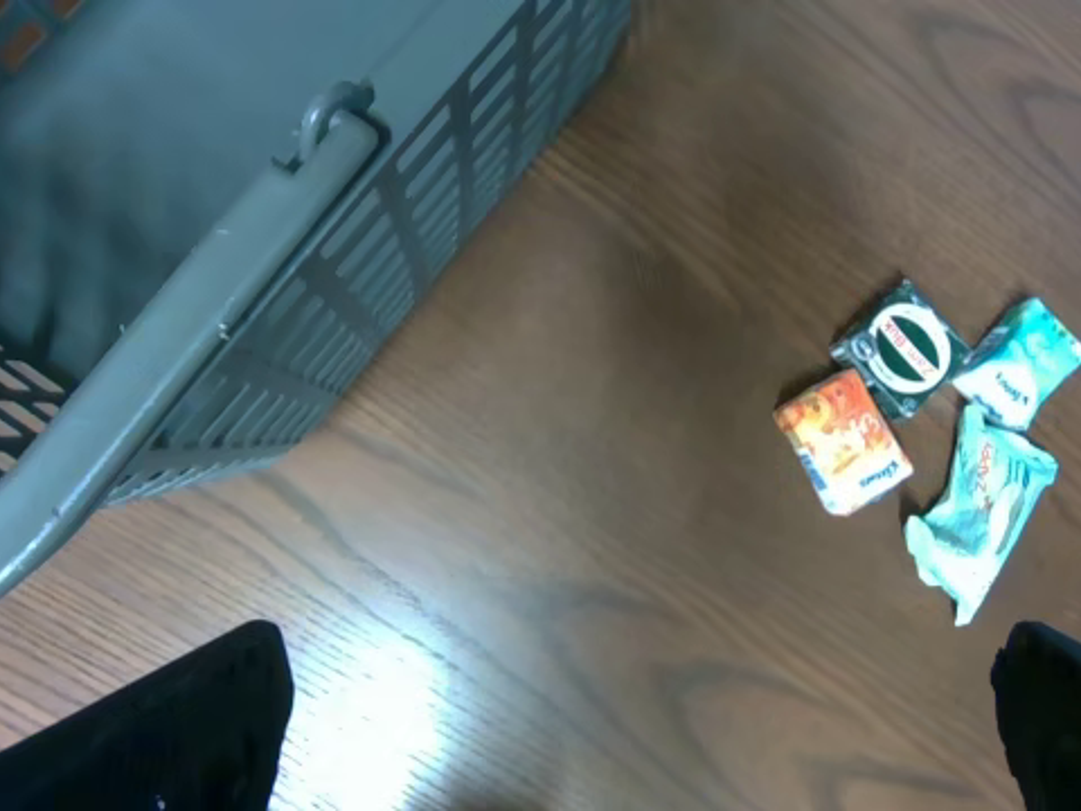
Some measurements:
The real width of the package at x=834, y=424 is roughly 5.4 cm.
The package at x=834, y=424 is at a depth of 43.0 cm.
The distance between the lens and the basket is 39.0 cm.
